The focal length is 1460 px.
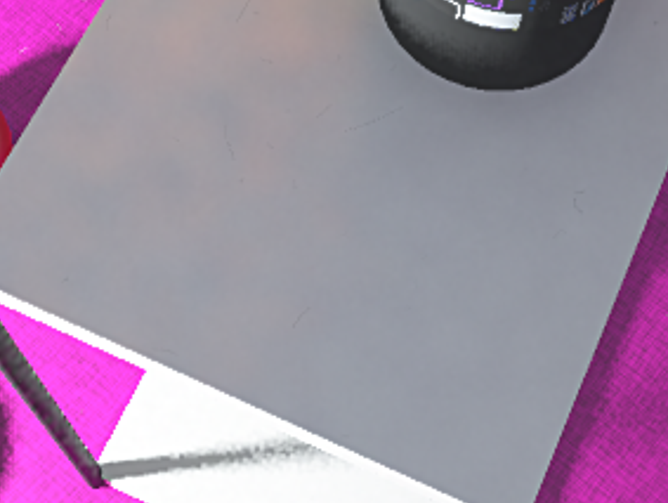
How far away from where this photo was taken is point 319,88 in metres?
0.452

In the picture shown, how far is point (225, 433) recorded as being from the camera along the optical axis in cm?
72.8

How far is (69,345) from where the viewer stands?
2.486 ft

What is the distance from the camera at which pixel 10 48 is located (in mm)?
813

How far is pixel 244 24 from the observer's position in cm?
45.9

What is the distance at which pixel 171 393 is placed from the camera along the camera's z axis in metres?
0.735

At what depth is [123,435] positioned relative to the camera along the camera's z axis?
2.387 ft
